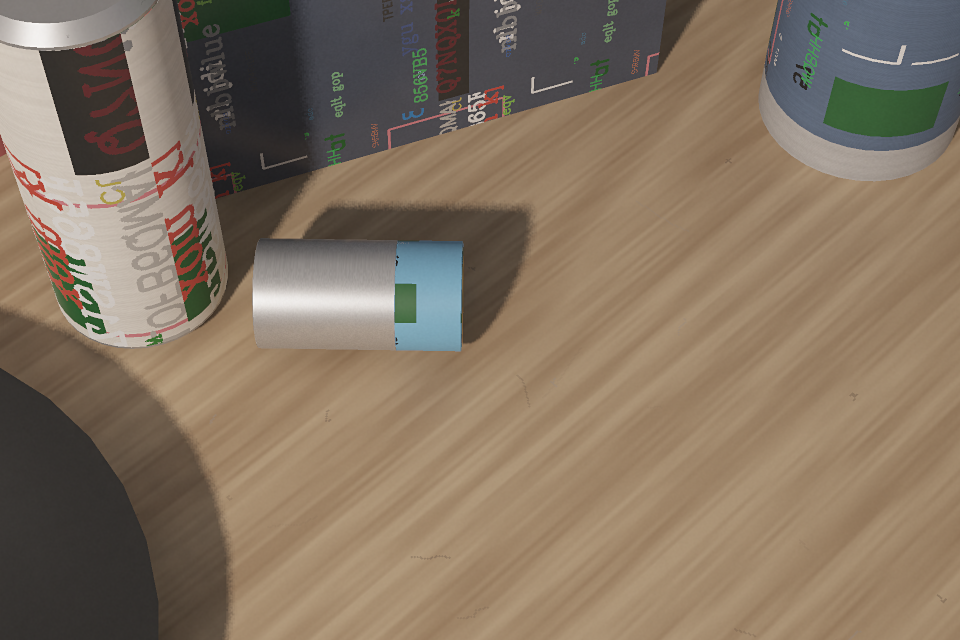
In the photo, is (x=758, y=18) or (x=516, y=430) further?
(x=758, y=18)

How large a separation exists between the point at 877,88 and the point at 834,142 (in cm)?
2.9

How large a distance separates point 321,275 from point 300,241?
0.053 feet

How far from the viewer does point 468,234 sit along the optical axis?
52.2cm

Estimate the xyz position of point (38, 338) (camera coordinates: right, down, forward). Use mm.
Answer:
(-135, 6, 497)

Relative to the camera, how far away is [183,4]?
1.510 ft

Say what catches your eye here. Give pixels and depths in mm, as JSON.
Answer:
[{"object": "battery", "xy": [358, 294], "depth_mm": 470}]

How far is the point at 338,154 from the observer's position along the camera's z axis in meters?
0.53

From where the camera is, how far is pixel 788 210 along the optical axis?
529 millimetres

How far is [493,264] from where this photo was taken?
0.52 m

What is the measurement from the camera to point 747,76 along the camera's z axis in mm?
564

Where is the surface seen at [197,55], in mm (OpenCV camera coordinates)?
(-83, -78, 477)

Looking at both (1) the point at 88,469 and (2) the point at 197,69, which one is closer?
(1) the point at 88,469

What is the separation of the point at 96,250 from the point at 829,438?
0.714 ft

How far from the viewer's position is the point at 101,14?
389 millimetres

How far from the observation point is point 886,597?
1.471ft

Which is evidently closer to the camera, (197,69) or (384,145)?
(197,69)

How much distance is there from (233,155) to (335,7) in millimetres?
63
